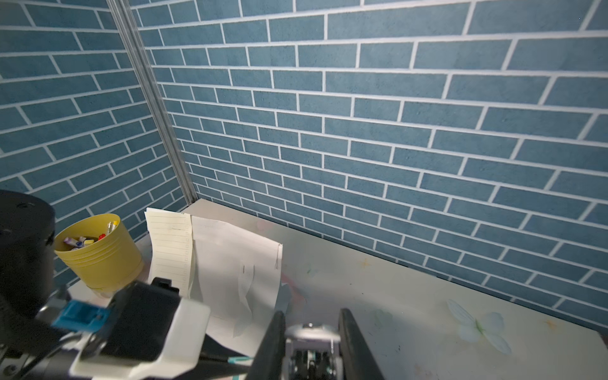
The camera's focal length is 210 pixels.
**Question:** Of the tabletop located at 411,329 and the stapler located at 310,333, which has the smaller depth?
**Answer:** the stapler

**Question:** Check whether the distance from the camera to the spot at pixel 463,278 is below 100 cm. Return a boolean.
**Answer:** true

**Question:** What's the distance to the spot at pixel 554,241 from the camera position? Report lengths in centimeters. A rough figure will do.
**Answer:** Its depth is about 39 cm.

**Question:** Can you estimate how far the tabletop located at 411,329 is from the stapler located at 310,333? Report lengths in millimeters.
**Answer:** Approximately 461 mm.

